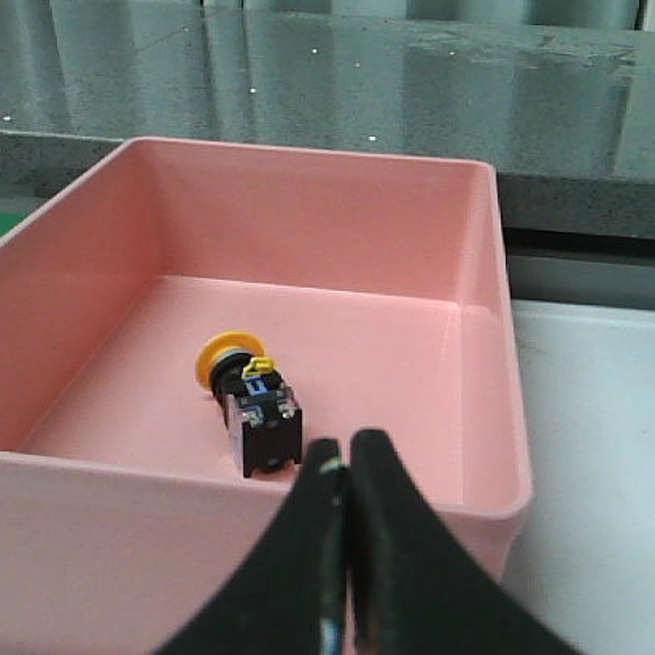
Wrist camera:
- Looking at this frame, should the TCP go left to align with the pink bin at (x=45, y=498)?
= Yep.
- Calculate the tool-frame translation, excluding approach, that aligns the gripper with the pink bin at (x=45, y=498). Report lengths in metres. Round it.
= 0.09 left, then 0.08 down
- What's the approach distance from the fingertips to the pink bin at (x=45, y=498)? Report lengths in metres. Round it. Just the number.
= 0.10
